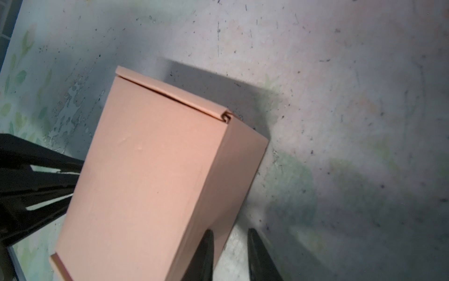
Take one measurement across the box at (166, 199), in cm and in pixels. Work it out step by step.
Real size ≈ 12.5 cm
Opposite edges: (82, 170), (233, 223)
Apparent size = sqrt((233 - 82)^2 + (223 - 170)^2) = 160 px
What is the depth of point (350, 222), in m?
0.09
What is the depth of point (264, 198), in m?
0.11
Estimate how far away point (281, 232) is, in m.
0.10
